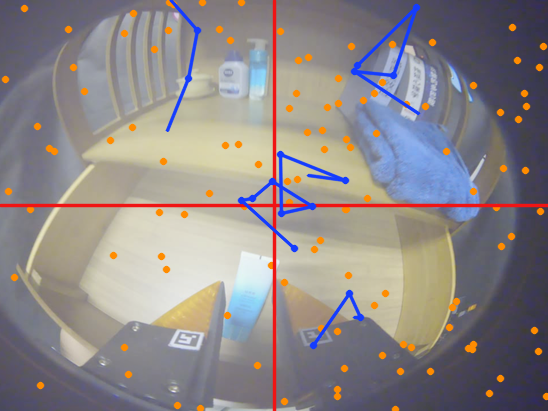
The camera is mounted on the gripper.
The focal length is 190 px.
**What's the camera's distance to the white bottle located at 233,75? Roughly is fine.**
11 in

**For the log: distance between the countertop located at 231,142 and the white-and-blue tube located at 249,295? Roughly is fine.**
7 in

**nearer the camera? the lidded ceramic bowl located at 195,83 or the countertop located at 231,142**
The countertop

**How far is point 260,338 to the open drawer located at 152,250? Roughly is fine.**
7 in

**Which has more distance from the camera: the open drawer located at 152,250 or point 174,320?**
The open drawer located at 152,250

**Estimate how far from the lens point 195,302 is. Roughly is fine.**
4 in

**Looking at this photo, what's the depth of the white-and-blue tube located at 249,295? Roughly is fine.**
6 in

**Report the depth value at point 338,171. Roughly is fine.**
7 in

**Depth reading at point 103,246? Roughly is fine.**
7 in

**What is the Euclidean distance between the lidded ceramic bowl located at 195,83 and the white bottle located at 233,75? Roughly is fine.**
3 in

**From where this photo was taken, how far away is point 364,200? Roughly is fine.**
6 in

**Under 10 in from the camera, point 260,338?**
Yes

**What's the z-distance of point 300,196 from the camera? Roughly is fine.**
12 in

